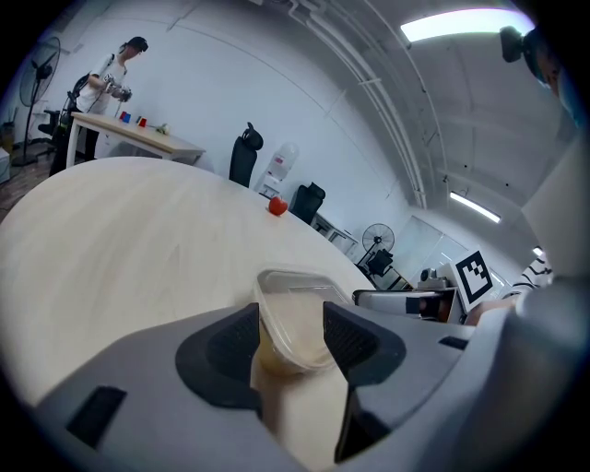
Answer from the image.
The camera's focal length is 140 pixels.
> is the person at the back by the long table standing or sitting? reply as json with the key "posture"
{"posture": "standing"}
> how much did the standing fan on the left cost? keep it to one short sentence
i can't tell what the fan cost from a photo.
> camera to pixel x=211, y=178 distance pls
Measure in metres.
0.57m.
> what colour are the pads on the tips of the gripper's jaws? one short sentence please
the pads on the gripper's jaws are black.
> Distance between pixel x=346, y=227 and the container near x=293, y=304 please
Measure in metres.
3.23m.
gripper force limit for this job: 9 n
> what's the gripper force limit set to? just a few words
9 n
